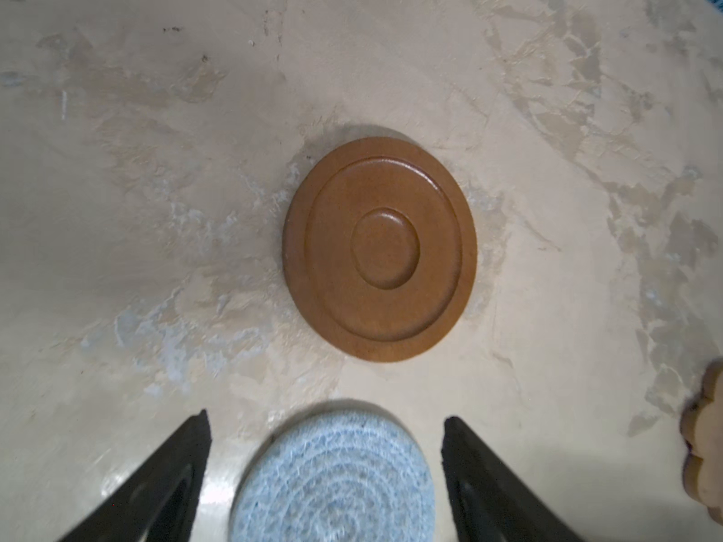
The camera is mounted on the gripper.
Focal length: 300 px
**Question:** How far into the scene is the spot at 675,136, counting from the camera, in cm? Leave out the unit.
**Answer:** 27

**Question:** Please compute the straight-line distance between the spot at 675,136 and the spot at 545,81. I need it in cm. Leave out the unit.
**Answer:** 13

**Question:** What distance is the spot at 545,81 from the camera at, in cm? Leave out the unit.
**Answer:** 22

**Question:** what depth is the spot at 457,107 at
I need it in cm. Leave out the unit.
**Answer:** 19

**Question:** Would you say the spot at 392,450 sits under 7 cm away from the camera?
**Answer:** No.

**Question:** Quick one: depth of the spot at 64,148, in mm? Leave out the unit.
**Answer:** 114

